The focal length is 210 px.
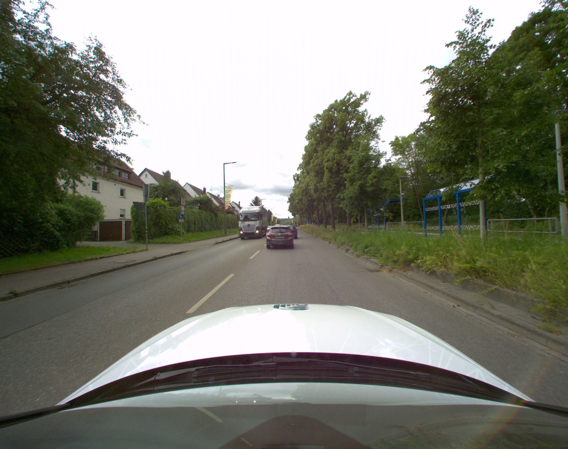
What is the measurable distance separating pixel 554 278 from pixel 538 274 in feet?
0.50

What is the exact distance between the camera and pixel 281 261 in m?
9.00

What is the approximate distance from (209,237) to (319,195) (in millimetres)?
13921

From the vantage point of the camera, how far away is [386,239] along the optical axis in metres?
8.36

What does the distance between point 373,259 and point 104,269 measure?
10179 mm

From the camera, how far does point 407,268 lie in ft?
20.9

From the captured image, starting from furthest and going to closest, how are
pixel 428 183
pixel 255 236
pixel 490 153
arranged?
pixel 428 183 > pixel 255 236 > pixel 490 153

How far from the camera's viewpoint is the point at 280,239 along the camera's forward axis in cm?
1316

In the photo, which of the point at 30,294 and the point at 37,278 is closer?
the point at 30,294

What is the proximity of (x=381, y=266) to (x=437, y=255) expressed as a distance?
2.17 metres

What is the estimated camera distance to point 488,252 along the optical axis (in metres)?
4.39

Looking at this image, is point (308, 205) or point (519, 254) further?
point (308, 205)

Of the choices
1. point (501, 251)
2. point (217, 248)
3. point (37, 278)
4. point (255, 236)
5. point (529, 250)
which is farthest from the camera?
point (255, 236)

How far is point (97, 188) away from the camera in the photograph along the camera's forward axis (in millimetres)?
25145

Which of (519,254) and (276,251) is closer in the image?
(519,254)

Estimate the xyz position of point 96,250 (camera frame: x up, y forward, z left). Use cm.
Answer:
(-144, 1150, 1034)

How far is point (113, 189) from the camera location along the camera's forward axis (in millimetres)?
27373

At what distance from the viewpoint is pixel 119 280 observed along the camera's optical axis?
6461 millimetres

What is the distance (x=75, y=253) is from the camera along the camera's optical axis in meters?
10.7

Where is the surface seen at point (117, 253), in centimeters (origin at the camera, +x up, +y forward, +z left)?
(-163, 1160, 931)

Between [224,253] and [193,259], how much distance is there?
201cm

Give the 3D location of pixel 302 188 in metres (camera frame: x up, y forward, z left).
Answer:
(5.03, 31.44, -2.12)

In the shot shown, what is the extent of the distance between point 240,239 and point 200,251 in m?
11.8
